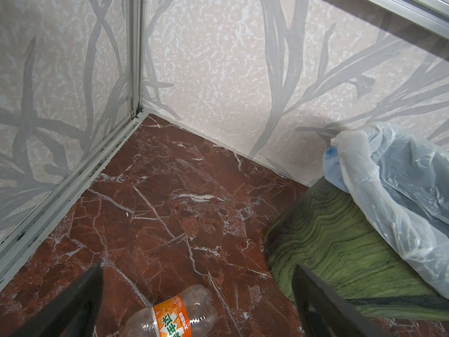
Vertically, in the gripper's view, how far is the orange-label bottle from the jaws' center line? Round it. Aligning the fingers with the orange-label bottle, as seen in the wrist camera, takes a vertical move of 0.20 m down.
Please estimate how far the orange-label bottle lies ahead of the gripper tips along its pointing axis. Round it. In the gripper's forward direction, the gap from the tips to the orange-label bottle measures 0.09 m.
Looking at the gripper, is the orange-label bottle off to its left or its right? To center on the orange-label bottle, the arm must translate left.
